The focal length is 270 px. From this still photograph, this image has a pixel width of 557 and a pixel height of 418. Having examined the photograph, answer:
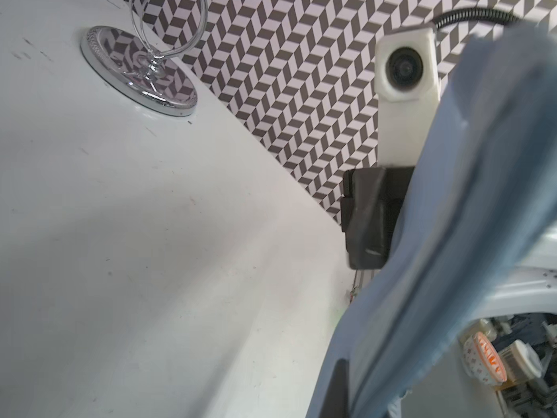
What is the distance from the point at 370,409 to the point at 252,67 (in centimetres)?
64.5

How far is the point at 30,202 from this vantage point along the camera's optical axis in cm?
27.8

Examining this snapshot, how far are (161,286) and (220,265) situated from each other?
0.070 metres

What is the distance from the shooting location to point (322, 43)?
543 millimetres

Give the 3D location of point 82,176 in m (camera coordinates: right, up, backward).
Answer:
(-0.195, 0.031, -0.320)

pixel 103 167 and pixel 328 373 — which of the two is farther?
pixel 103 167

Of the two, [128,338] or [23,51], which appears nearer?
[128,338]

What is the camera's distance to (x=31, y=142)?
0.313 metres

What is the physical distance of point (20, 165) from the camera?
11.54 inches

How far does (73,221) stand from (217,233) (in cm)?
14.1

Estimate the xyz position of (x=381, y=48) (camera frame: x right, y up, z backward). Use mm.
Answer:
(62, 90, -152)

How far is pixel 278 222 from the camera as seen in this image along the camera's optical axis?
0.483 metres

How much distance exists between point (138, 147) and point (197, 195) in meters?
0.090

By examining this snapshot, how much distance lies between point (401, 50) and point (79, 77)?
16.66 inches

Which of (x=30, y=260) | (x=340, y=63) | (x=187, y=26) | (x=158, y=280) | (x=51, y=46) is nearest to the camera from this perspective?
(x=30, y=260)

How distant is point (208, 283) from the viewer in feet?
1.060

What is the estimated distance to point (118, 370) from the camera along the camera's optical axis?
23.6 centimetres

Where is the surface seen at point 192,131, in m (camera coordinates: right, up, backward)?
(-0.137, 0.121, -0.485)

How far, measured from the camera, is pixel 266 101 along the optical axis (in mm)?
626

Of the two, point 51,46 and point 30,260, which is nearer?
point 30,260

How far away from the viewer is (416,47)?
143 mm

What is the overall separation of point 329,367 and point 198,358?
207 millimetres

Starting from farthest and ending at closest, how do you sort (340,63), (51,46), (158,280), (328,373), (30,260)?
1. (340,63)
2. (51,46)
3. (158,280)
4. (30,260)
5. (328,373)
